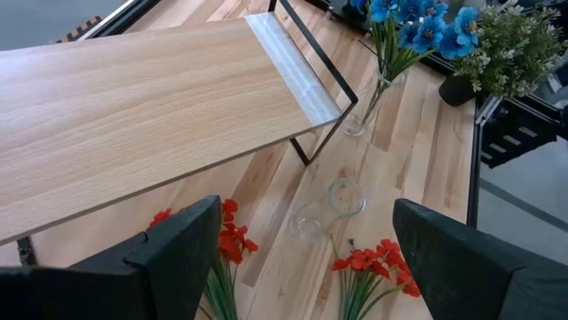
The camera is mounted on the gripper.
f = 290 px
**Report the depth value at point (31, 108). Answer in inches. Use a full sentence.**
Point (31, 108) has a depth from the camera of 10.7 inches.

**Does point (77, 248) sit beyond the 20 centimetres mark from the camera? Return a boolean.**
True

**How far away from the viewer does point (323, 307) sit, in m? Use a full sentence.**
Point (323, 307) sits 0.399 metres from the camera.

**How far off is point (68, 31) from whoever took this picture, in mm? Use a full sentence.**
Point (68, 31) sits 1438 millimetres from the camera.

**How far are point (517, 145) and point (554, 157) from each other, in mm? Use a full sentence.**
distance from point (517, 145) to point (554, 157) is roughly 1495 millimetres

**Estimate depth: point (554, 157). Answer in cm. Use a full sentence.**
The range from the camera to point (554, 157) is 181.1 centimetres.

